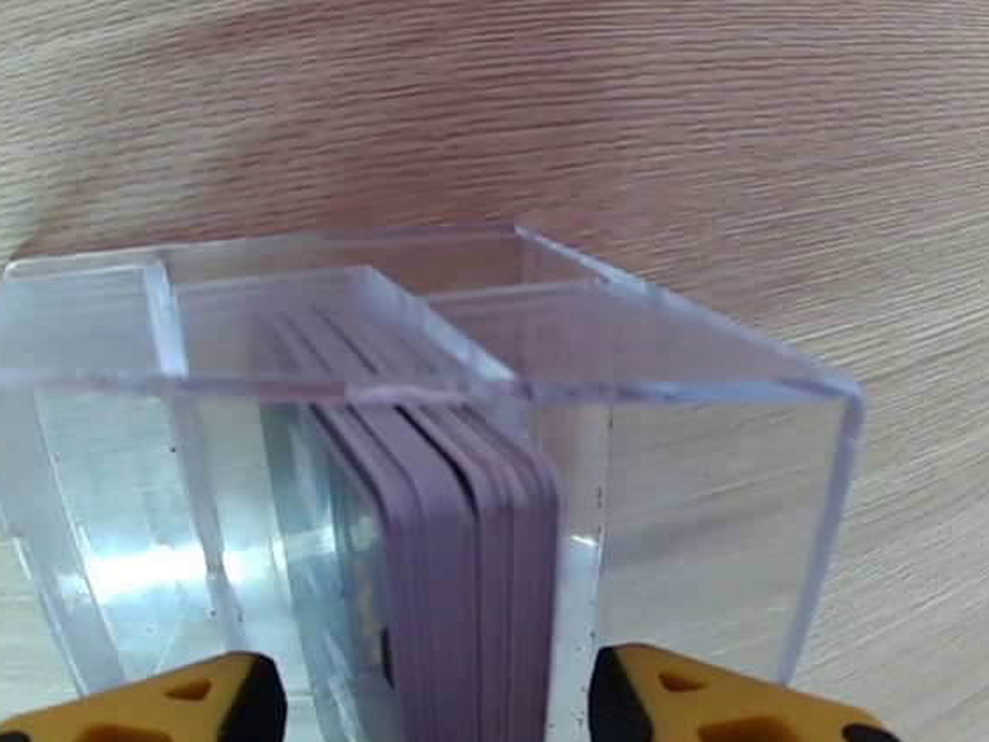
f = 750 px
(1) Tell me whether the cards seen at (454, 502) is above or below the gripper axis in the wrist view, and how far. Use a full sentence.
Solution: From the hand camera's perspective, the cards seen at (454, 502) is offset from the gripper centerline by 0.043 m up.
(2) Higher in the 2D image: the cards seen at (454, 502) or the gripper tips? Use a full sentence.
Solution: The cards seen at (454, 502) is higher in the 2D image.
